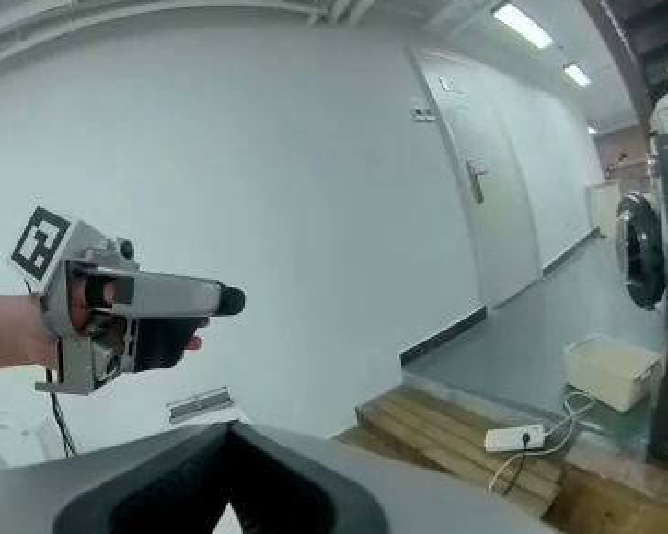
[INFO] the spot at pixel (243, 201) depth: 4 feet
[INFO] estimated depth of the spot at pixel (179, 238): 4 feet
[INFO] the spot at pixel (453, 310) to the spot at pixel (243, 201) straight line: 5 feet
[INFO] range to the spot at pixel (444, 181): 7 feet
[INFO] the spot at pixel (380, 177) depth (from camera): 6 feet
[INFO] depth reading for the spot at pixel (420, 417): 4 feet
